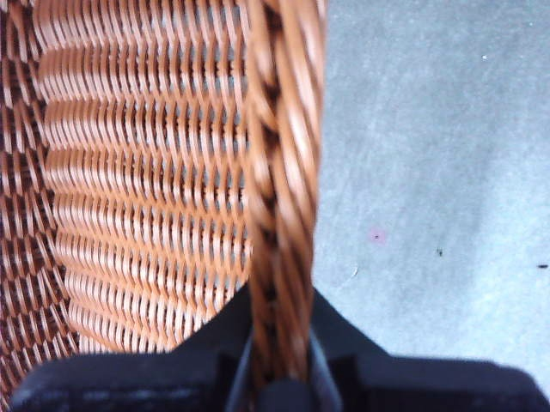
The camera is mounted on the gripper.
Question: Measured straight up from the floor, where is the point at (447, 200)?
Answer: About 0.0 cm

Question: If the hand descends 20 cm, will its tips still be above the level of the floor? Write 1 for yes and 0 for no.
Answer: 0

